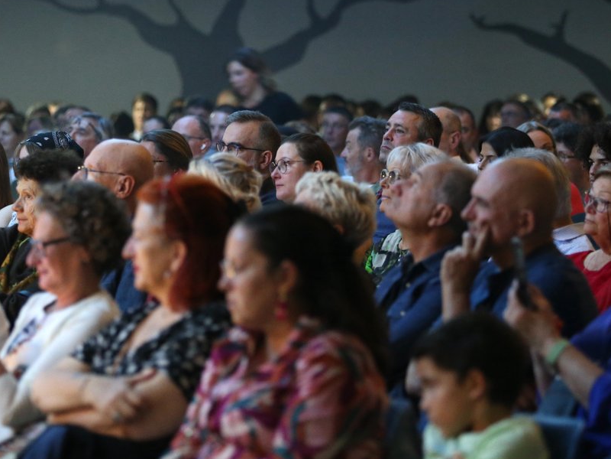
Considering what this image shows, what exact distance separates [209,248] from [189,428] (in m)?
0.63

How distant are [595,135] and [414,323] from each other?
12.2 feet

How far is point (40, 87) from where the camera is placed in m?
27.4

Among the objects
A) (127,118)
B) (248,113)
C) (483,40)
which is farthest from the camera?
(483,40)

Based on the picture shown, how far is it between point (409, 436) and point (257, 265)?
1.72 feet

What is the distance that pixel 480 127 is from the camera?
71.6 feet

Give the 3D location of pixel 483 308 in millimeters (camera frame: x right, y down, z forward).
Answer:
(447, 198, 5858)

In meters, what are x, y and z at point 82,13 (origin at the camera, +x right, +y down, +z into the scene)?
(-2.60, -2.51, 27.11)

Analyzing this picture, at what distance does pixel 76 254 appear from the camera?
18.6 ft

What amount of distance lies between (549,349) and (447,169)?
5.13 ft

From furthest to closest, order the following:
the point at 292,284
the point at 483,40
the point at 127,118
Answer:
the point at 483,40 > the point at 127,118 > the point at 292,284

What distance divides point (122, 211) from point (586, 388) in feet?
4.55

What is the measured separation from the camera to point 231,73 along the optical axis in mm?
15530

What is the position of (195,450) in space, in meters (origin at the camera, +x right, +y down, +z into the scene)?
(-0.21, 0.43, 4.52)

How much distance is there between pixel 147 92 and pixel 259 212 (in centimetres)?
2247

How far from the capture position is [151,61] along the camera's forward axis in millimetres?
27373

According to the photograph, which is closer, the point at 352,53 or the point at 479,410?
the point at 479,410

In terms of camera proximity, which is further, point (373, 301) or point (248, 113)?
point (248, 113)

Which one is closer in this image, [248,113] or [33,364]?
[33,364]

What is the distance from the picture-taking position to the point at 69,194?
5701mm

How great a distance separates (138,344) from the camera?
503cm

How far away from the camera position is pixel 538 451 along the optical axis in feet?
15.1

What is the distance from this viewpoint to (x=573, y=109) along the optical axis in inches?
666
